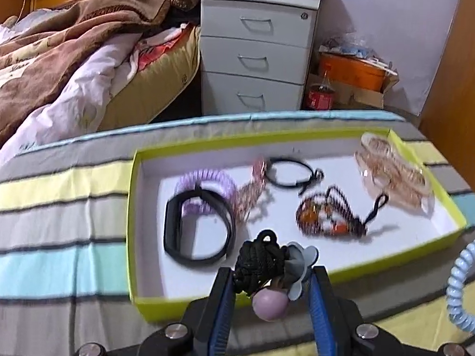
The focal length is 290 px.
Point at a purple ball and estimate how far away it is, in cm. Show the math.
Position in the image: (270, 303)
Edge pixels: (252, 300), (287, 307)
Apparent span = √((287 − 252)² + (307 − 300)²) = 36 px
True span ≈ 1.4 cm
Depth = focal length × true span ÷ apparent span = 290 × 1.4 ÷ 36 = 11.3 cm
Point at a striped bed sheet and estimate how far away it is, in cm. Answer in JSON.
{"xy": [42, 283], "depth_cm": 17.7}
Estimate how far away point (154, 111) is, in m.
0.82
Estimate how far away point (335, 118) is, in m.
0.38
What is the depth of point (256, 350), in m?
0.17
